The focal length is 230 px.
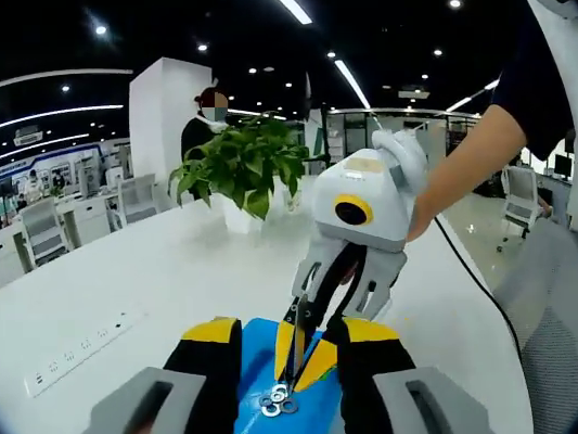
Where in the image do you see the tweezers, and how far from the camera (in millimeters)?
[297, 339], 150 millimeters

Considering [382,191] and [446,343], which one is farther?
[446,343]

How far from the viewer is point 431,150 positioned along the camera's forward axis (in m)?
5.011

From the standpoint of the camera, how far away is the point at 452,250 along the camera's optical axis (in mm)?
450

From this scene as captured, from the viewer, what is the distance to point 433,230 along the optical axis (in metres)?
0.570

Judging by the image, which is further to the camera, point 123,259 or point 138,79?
point 138,79

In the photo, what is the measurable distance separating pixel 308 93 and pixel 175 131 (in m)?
2.048

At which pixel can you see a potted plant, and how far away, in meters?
(240, 167), 0.543 meters

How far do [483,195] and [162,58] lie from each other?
22.381ft

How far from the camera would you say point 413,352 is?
8.63 inches

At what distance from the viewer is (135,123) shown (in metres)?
2.832

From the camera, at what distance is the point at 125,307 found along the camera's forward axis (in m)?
0.321

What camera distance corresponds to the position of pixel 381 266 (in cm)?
16.2

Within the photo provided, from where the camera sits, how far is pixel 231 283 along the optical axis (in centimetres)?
41.4

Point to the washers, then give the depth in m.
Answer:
(277, 403), 0.175 m

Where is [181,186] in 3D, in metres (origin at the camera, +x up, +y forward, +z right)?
(0.078, 0.528, -0.269)

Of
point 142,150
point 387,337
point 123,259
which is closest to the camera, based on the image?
point 387,337

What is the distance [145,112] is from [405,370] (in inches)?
147.65

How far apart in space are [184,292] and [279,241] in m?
0.285

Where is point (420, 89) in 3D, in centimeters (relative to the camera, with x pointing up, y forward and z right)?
(315.2, 435.2, 325.0)
